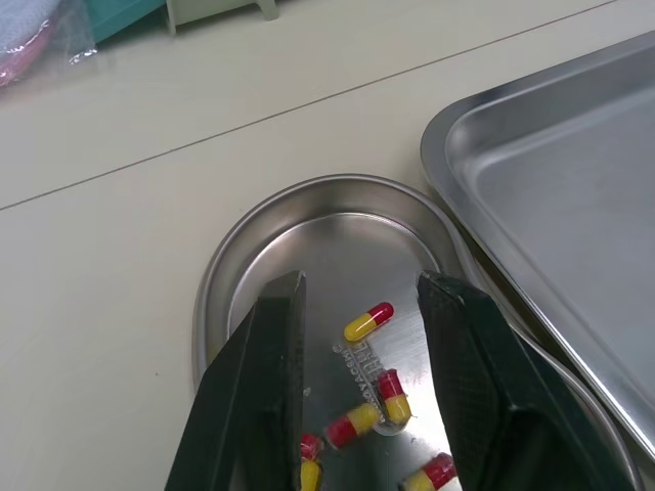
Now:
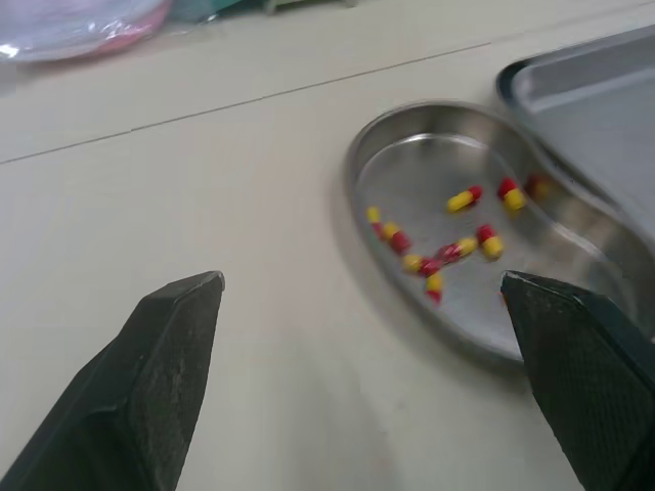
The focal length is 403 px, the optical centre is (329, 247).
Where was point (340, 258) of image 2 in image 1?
hidden
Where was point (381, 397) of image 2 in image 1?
out of view
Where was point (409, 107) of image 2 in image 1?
[302, 187]
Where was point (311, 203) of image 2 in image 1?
[170, 332]
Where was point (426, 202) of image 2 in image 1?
[318, 326]
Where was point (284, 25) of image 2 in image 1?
[188, 49]
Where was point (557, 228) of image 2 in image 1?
hidden
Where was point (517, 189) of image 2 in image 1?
hidden
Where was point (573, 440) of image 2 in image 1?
on the gripper
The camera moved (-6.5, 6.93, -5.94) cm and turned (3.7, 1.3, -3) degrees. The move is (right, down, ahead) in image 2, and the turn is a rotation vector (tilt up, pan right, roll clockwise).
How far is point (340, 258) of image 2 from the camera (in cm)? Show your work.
Match in image 1: hidden, so can't triangulate
Estimated depth ≈ 20.4 cm
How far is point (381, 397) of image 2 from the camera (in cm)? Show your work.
Match in image 1: out of view, so can't triangulate
Estimated depth ≈ 16.1 cm
